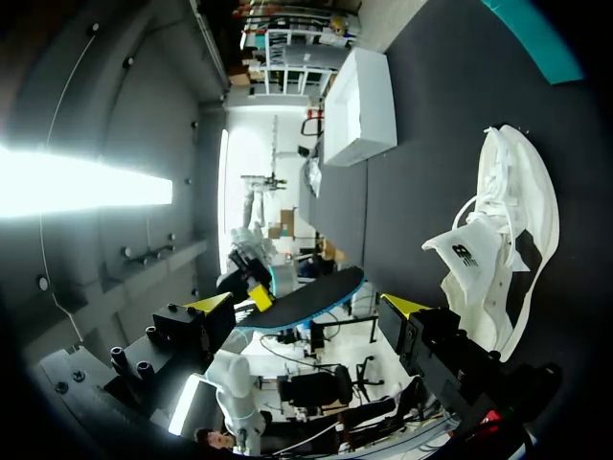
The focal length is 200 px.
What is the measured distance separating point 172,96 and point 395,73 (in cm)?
418.2

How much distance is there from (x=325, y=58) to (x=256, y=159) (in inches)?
113.76

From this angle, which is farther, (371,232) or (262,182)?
(262,182)

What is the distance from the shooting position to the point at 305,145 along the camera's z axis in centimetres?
479.8

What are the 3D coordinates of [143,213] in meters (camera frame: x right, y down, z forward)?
(-2.615, -0.204, 2.434)

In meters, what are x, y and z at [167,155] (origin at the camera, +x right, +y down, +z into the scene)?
(-2.676, -1.335, 3.009)

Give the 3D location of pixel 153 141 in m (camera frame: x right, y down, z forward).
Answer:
(-2.601, -1.427, 2.464)

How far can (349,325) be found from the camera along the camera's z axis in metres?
2.838

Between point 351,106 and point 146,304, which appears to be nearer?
point 351,106

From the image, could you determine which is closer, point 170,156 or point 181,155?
point 170,156

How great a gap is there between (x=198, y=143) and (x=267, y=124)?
182.1 centimetres

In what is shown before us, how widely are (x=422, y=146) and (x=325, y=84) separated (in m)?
4.924

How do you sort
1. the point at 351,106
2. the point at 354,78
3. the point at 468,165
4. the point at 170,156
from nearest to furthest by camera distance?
the point at 468,165, the point at 354,78, the point at 351,106, the point at 170,156

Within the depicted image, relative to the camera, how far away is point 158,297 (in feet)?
8.908

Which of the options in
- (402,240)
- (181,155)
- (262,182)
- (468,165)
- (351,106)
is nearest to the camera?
(468,165)

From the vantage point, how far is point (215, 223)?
4561 mm

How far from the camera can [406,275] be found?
0.400 metres

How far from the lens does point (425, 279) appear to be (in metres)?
0.333

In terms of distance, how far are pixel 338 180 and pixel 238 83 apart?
479.9cm

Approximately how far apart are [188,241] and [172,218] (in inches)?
33.97

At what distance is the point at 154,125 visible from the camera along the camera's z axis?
237.0cm

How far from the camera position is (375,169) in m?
0.554

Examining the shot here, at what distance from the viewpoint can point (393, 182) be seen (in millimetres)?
462
